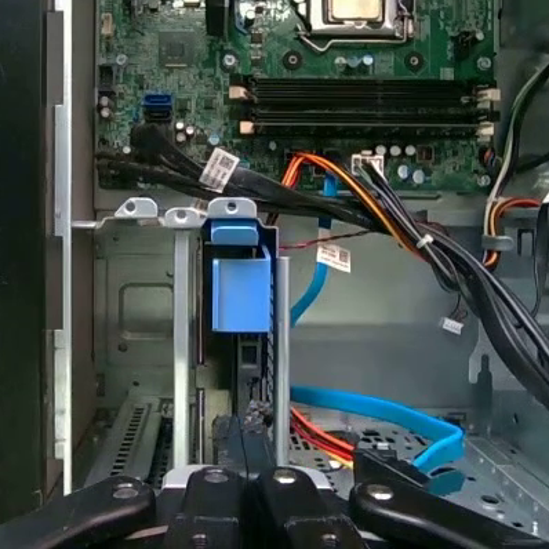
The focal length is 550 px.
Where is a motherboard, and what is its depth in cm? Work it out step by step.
Location: (282, 21)
Edge pixels: (98, 40), (494, 40)
Size in the image = 494 - 98 = 396 px
Physical size: about 24.4 cm
Distance = focal length * physical size / size in the image = 550 * 24.4 / 396 = 33.9 cm
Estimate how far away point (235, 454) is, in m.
0.139
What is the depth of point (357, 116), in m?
0.326
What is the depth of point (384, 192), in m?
0.289
